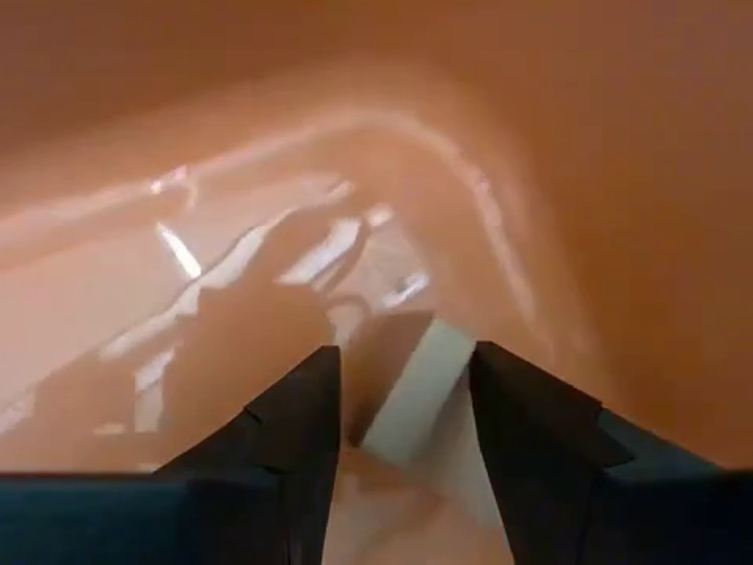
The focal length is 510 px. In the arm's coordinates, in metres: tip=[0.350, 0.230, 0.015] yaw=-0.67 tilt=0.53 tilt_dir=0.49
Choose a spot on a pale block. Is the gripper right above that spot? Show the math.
Pale block: at (411, 393)
Where the gripper would land: (402, 375)
Gap right in the picture ≈ 0.002 m
Gap up in the picture ≈ -0.004 m
Picture right, in the arm's axes = (cos(yaw), sin(yaw)) = (cos(-0.67), sin(-0.67)) = (0.784, -0.621)
Picture up, in the arm's axes = (-sin(yaw), cos(yaw)) = (0.621, 0.784)
Move = gap right × picture right + gap up × picture up = 0.002 × (0.784, -0.621) + (-0.004) × (0.621, 0.784) = (-0.001, -0.004) m
Target = tip + move = (0.350, 0.230) + (-0.001, -0.004) = (0.349, 0.226) m
Length of the move = √((-0.001)² + (-0.004)²) = 0.004 m
Lined up (within 0.02 m)? 0.004 < 0.02, so yes
